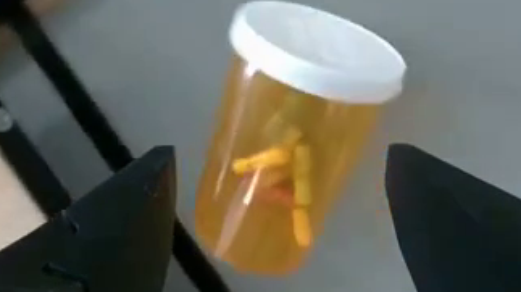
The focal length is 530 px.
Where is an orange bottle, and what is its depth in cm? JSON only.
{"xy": [292, 139], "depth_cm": 12.4}
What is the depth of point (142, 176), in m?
0.090
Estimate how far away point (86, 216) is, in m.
0.074
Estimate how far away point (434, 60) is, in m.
0.143
